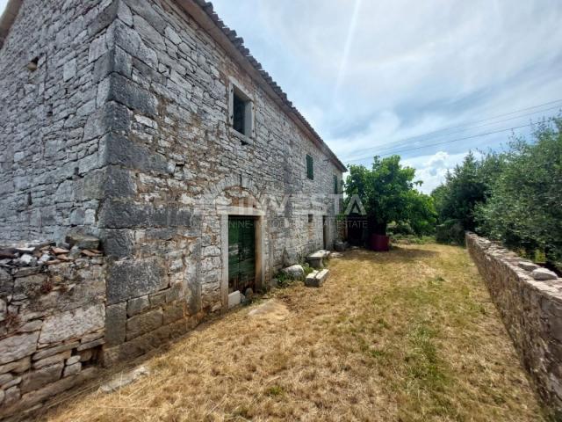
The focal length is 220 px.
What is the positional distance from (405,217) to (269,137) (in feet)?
29.8

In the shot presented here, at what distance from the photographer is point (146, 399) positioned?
2.21m

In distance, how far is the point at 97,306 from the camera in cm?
255

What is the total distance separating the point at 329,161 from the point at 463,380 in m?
10.6

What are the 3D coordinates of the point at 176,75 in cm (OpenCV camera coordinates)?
(-169, -218, 360)

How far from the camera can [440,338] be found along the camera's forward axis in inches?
130

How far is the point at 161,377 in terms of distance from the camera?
2.54 metres

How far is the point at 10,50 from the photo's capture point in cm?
473

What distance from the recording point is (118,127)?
282cm

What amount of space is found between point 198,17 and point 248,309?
5475 mm

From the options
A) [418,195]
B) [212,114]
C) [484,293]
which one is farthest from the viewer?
[418,195]

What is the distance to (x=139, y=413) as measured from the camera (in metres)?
2.05

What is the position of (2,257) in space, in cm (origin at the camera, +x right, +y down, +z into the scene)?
(-258, 43, 206)

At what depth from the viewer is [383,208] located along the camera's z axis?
1165cm

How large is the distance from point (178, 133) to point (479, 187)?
1641 centimetres

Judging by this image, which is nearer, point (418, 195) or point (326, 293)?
point (326, 293)

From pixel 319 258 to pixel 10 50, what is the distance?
9290mm

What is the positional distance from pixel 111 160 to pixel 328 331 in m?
3.91

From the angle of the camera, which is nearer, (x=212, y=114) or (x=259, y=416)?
(x=259, y=416)

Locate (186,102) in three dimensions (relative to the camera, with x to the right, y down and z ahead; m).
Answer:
(-1.58, -1.81, 3.74)

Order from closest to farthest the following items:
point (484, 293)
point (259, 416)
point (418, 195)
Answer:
point (259, 416), point (484, 293), point (418, 195)

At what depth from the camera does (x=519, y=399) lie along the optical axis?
2.20 m

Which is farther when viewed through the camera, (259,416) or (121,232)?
(121,232)
